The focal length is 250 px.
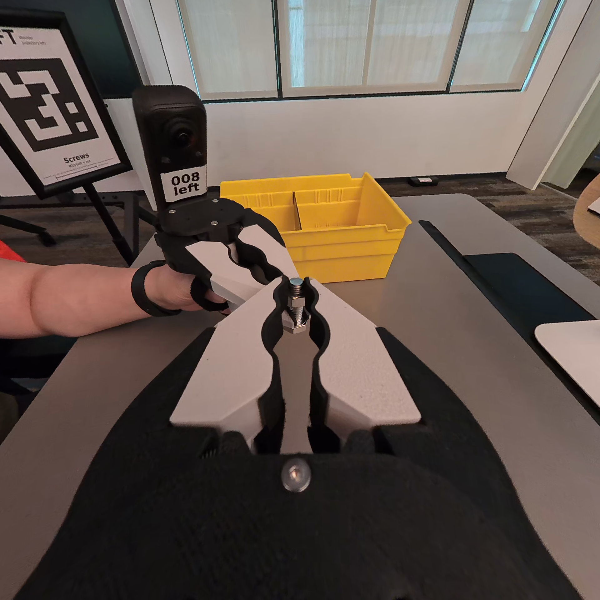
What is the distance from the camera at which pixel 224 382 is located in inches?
2.89

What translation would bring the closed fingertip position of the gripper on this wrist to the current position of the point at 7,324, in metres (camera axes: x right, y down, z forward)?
(-0.372, 0.046, 0.170)

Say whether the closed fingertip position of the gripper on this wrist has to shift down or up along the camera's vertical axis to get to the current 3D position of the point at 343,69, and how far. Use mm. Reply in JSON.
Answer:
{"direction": "up", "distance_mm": 1994}

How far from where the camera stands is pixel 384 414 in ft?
0.213

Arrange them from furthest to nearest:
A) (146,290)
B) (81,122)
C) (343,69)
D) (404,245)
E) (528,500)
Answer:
(343,69)
(81,122)
(404,245)
(146,290)
(528,500)

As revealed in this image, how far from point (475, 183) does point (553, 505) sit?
333.5 cm

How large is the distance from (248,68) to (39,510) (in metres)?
2.911

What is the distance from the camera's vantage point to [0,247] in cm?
128.0

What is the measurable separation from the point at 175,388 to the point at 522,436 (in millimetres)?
312

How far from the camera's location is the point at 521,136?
2.562 meters

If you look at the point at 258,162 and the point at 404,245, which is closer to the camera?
the point at 404,245

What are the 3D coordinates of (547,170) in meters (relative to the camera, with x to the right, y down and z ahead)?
(2.541, -1.334, 2.586)

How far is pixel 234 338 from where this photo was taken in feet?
0.292

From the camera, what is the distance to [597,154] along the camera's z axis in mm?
2483

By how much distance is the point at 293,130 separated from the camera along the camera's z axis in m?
2.413

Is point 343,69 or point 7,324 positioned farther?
point 343,69

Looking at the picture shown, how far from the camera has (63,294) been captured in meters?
0.315

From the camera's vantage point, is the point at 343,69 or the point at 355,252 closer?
the point at 355,252

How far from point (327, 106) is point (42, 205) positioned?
228.3 cm

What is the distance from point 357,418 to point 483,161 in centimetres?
360.7

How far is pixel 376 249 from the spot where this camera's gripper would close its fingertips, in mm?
245

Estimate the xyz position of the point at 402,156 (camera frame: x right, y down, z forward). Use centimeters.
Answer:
(106.1, -149.6, 261.7)

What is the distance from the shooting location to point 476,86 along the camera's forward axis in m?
2.330

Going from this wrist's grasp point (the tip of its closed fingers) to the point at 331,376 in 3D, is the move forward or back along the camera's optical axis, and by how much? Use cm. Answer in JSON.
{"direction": "back", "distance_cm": 7.7}

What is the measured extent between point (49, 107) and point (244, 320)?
32.92 inches

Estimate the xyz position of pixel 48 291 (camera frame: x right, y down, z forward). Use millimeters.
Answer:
(-316, -10, 316)

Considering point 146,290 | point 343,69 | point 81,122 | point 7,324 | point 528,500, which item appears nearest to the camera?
point 528,500
